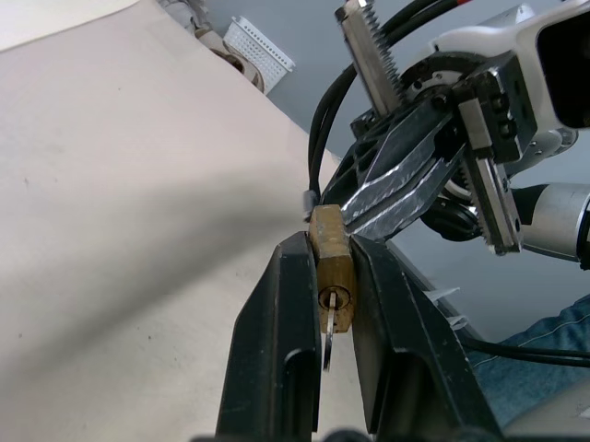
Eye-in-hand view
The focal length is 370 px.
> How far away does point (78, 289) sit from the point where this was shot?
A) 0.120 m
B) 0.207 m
B)
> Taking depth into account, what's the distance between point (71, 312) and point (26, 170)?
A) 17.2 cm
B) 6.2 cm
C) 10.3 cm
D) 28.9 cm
C)
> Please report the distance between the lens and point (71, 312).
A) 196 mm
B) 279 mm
A)
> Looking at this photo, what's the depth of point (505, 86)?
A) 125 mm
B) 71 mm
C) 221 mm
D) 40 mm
A)
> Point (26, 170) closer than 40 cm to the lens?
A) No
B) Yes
B)
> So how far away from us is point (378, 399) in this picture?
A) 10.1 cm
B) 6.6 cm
B)
